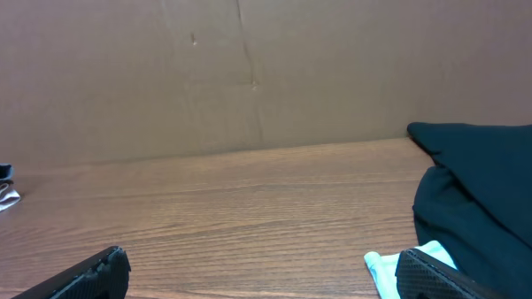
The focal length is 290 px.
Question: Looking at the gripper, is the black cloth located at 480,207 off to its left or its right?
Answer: right

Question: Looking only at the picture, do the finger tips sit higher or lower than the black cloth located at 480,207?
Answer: lower

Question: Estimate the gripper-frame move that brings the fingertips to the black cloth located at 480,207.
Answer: right 26.9cm, down 13.1cm and forward 22.6cm

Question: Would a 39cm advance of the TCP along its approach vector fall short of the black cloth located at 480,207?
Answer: no

